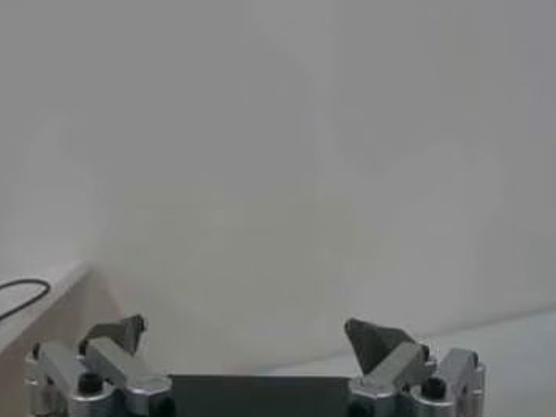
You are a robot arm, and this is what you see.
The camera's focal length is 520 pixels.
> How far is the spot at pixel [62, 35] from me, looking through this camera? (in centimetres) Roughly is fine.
It's 63 centimetres away.
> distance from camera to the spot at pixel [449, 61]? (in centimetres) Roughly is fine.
Depth: 62 centimetres.
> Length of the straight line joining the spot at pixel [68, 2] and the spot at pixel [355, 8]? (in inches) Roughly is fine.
My estimate is 14 inches.
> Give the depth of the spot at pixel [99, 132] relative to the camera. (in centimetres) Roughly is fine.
64 centimetres.
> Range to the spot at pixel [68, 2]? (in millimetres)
621 millimetres, roughly.
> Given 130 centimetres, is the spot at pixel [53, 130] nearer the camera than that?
yep
